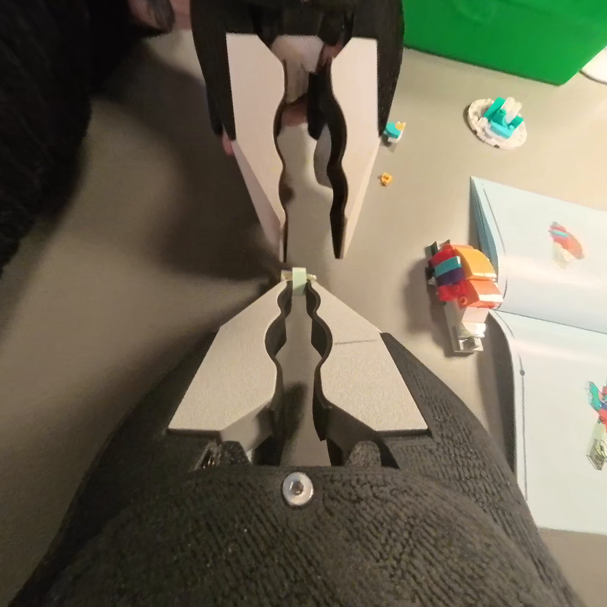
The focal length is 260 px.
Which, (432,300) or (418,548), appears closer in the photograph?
(418,548)

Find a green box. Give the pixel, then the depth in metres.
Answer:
(495,27), 0.271 metres

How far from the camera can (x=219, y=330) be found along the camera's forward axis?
9.7 cm

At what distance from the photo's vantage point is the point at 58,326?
0.134 metres

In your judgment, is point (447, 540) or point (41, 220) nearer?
point (447, 540)

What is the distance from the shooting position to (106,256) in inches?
5.98

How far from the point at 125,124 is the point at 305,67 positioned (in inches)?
5.38

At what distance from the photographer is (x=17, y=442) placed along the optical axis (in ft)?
0.377

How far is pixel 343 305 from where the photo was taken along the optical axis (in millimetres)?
112

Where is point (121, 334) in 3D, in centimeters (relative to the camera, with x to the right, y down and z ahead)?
(-9.8, 1.7, 13.9)

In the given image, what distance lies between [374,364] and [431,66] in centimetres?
36.3

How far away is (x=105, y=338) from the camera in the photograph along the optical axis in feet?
0.448

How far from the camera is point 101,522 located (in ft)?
0.158

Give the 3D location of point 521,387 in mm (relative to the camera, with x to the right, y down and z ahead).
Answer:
(129, 50, 157)

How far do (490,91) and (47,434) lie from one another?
465 millimetres

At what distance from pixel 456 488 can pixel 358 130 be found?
0.482 ft

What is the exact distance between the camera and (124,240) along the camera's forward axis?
0.157 meters

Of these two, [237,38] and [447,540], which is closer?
[447,540]

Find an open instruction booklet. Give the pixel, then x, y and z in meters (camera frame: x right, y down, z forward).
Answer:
(545, 264), at (0.176, -0.028, 0.194)
